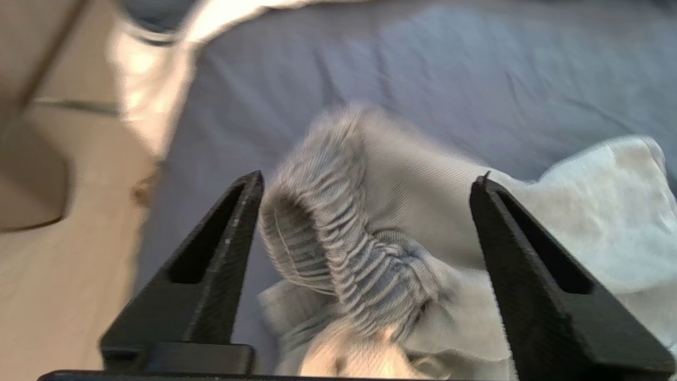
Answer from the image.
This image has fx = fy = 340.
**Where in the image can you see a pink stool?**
I can't tell, because I don't see any pink stool.

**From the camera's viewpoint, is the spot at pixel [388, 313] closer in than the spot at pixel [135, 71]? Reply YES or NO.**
YES

